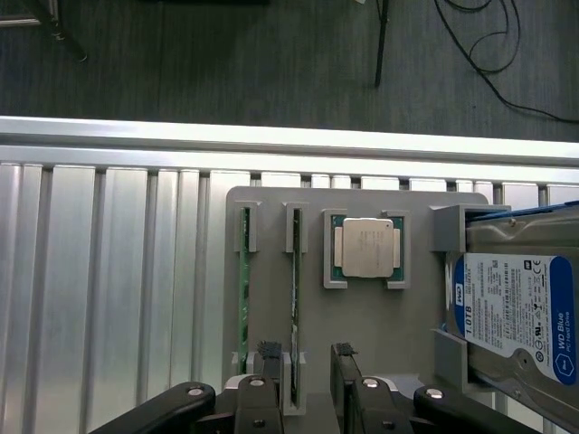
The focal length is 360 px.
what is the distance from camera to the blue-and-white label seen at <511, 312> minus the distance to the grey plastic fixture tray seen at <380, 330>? -7.2 cm.
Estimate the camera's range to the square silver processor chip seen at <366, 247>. 26.0 cm.
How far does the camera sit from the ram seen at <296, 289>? 25.1 cm.
